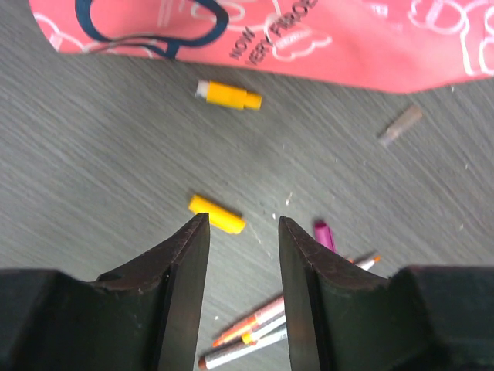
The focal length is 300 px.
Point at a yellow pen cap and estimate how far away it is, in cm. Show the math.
Pixel: (224, 219)
Edges: (190, 201), (242, 229)
Apparent size = √((242 - 190)² + (229 - 201)²) = 59 px
Physical size ≈ 4.2 cm
Depth = focal length × physical size / apparent size = 300 × 4.2 / 59 = 21.4 cm
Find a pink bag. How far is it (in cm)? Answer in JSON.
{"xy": [390, 45], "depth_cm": 14.4}
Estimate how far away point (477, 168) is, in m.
0.24
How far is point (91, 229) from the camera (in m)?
0.21
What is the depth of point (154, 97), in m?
0.19
